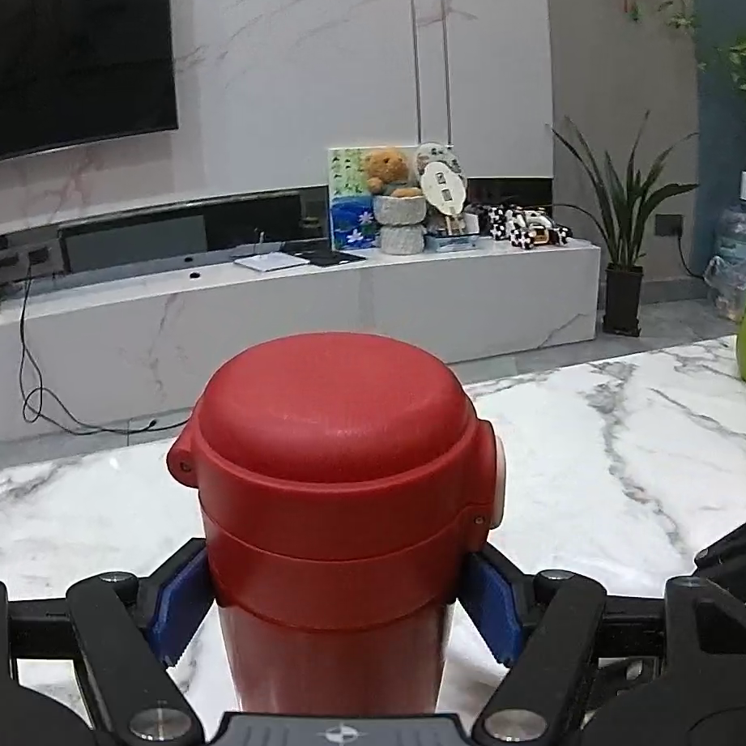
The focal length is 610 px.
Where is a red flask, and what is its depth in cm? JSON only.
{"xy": [343, 468], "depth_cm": 10.1}
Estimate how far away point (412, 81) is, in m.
1.58
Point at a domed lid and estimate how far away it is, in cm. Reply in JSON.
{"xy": [334, 406], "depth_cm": 10.7}
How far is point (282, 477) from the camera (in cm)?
10.3
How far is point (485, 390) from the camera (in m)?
0.54
